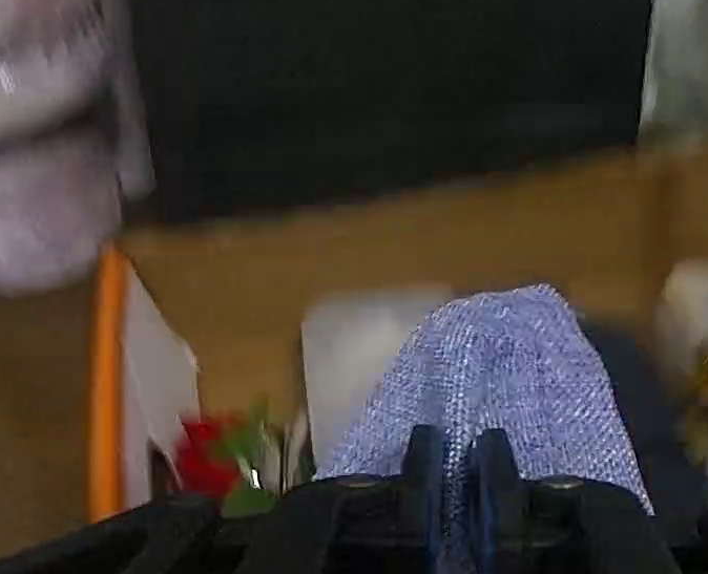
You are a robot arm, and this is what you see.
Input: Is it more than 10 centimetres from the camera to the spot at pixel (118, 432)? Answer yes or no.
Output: yes
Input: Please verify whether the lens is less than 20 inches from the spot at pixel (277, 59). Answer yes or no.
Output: yes
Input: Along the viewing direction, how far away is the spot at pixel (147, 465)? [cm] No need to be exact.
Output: 23 centimetres
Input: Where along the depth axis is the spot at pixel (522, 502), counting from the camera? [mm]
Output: 105 millimetres
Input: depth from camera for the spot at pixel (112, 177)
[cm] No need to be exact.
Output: 42 centimetres
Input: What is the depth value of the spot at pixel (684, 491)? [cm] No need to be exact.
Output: 21 centimetres
